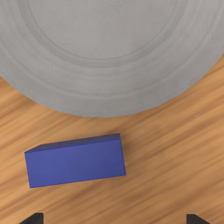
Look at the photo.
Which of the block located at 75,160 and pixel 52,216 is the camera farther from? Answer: pixel 52,216
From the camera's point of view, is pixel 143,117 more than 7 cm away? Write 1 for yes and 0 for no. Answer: 1
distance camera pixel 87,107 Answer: 14.4 cm
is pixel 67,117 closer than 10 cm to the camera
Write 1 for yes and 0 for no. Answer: 0
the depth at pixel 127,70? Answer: 14.9 cm
